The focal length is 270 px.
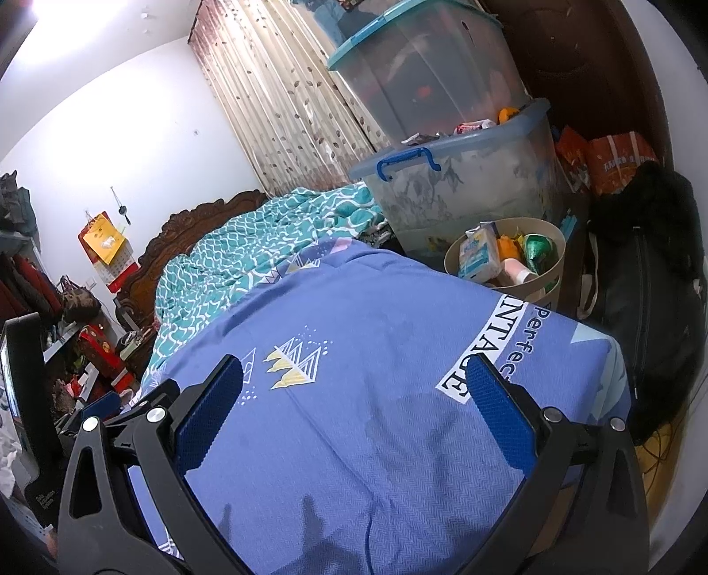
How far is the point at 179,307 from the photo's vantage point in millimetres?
1264

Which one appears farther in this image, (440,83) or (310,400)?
(440,83)

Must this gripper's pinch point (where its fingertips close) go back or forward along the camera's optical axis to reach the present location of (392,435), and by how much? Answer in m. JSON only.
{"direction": "forward", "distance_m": 0.083}

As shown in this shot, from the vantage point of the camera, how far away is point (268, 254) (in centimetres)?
115.2

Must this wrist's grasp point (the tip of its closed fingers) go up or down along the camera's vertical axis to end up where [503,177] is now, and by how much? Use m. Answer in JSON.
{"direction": "up", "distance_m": 0.227}

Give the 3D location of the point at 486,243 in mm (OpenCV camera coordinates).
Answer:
(199, -66, 376)

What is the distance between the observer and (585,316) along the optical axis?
43.1 centimetres

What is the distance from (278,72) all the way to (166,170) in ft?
4.378

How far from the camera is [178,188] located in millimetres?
1922

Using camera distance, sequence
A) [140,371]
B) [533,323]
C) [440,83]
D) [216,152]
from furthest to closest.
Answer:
1. [216,152]
2. [140,371]
3. [440,83]
4. [533,323]

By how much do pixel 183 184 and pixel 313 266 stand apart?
6.867 feet

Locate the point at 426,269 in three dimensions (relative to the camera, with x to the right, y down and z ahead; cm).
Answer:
(11.1, -2.6, 41.4)

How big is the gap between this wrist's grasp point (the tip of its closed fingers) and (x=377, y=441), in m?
0.132

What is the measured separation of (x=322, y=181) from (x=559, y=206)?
1.494 meters

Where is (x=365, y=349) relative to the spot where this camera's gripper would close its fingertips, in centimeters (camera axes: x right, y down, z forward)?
(1.2, 4.0, 20.1)

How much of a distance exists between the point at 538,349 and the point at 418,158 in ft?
1.292

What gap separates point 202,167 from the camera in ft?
6.613

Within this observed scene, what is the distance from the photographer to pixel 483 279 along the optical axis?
357 mm

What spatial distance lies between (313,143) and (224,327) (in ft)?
4.544

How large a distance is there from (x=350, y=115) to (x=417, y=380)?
138.9cm

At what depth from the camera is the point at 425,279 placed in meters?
0.388

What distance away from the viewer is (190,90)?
1.775 metres

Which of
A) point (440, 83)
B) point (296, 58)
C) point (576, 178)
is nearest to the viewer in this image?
point (440, 83)

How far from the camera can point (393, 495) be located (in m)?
0.162

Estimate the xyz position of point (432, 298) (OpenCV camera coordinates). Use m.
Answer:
(0.101, 0.015, 0.342)

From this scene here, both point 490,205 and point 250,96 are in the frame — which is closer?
point 490,205

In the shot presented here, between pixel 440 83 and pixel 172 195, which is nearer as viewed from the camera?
pixel 440 83
